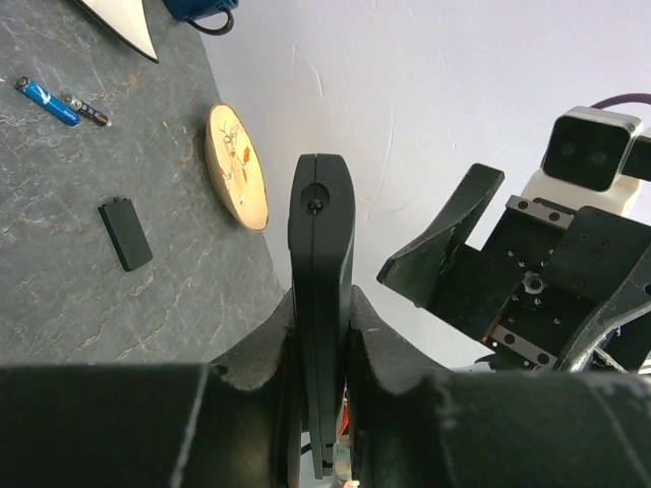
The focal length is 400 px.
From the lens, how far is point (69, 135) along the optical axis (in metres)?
0.297

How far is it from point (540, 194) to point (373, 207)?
487mm

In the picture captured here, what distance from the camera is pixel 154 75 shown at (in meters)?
0.452

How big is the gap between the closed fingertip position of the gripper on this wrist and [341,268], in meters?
0.073

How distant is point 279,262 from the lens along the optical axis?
75.8 cm

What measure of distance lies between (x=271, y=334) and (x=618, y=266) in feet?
0.666

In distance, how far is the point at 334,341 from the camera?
0.092 metres

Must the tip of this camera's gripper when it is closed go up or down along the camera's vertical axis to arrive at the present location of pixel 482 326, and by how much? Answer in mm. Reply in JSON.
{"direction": "down", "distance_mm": 29}

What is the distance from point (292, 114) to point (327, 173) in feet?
2.149

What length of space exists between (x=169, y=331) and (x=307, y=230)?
0.326 m

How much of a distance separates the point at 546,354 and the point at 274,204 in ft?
1.903

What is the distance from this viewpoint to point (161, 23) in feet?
1.650

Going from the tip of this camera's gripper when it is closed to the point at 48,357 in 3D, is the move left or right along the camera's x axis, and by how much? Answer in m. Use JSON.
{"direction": "left", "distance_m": 0.167}

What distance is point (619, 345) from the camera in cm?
19.4

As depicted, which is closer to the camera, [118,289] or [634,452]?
[634,452]

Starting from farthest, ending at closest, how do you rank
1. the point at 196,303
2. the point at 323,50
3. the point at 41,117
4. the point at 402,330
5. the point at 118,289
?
the point at 402,330 → the point at 323,50 → the point at 196,303 → the point at 118,289 → the point at 41,117

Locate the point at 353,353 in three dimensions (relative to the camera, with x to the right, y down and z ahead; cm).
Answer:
(0.5, 2.6, 9.7)

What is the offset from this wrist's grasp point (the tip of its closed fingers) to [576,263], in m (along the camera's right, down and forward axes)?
(0.139, -0.009, 0.072)

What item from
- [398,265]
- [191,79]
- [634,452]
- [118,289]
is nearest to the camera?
[634,452]

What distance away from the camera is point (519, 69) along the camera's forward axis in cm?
66.2

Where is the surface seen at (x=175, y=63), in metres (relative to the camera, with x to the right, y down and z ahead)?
(-0.205, -0.238, 0.519)

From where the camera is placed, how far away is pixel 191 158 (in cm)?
49.7

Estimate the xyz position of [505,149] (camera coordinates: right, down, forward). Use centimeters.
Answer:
(30.4, -16.7, 69.8)

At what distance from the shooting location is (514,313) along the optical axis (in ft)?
0.797

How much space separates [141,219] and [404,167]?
1.580ft

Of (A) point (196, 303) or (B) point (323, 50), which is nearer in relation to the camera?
(A) point (196, 303)

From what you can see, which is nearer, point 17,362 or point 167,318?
point 17,362
